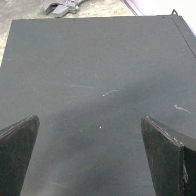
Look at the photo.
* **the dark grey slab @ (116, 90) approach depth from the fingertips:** 2.5 inches
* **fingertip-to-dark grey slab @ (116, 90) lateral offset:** 1.2 inches right
